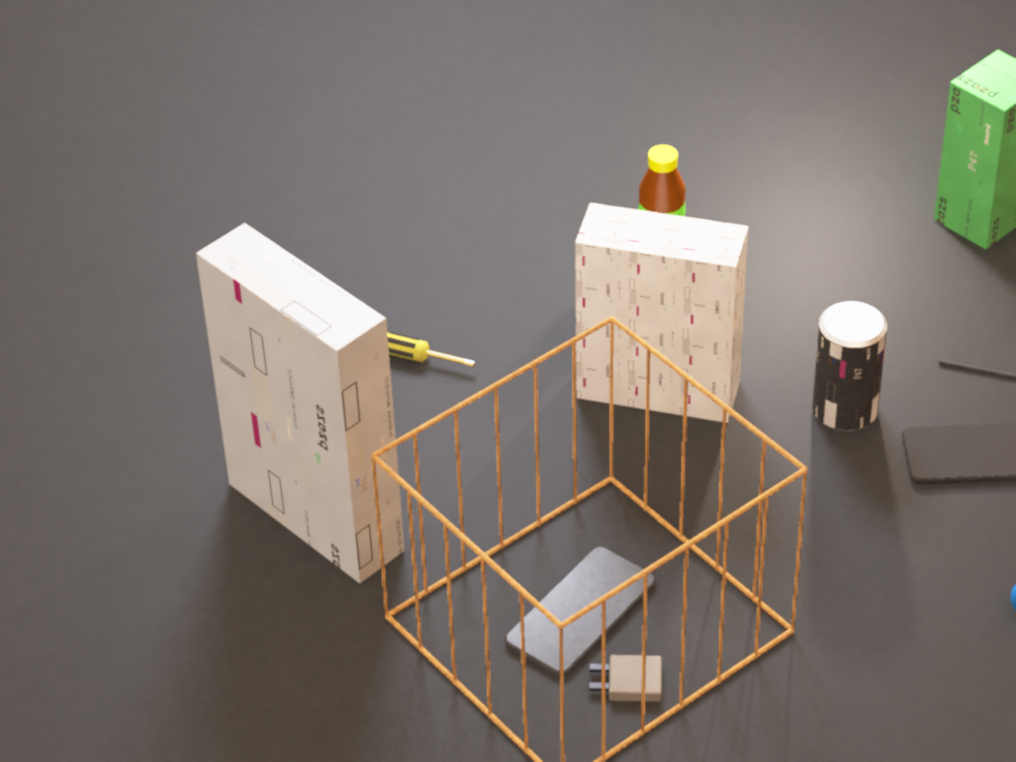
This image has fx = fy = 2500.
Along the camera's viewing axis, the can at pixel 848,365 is 2.4 m out.
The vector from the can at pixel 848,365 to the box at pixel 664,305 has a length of 0.2 m.
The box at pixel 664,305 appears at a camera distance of 2.4 m.
